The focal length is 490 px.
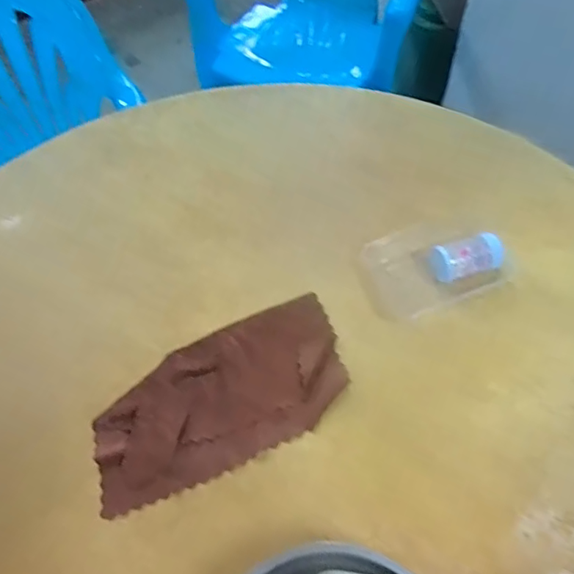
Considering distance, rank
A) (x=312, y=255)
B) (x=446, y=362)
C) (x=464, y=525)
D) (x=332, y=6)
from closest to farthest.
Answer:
(x=464, y=525) < (x=446, y=362) < (x=312, y=255) < (x=332, y=6)

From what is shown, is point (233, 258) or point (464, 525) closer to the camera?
point (464, 525)

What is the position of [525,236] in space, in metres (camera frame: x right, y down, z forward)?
(0.293, -0.062, 0.606)

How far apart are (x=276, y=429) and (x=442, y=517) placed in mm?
191

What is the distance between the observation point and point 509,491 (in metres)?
0.509

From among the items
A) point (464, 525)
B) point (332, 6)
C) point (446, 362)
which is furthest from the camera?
point (332, 6)

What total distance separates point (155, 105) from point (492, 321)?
0.599m

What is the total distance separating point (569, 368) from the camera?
0.565 meters

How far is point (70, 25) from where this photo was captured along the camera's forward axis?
0.986m

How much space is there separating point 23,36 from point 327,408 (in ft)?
3.317

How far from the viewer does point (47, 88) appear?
1103mm

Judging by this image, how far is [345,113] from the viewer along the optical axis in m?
0.781

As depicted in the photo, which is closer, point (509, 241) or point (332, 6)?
point (509, 241)

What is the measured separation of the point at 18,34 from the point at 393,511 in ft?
3.734

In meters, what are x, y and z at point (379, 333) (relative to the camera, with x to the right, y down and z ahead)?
(0.110, 0.056, 0.589)

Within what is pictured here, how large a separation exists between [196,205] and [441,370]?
1.296ft

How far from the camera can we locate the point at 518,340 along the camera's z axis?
1.888 feet

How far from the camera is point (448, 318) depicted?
1.928ft

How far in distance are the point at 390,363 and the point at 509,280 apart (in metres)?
0.179

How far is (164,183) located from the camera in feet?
2.358

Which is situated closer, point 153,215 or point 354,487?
point 354,487

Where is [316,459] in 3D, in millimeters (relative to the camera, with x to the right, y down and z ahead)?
(32, 186, 530)

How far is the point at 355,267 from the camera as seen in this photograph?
0.644m
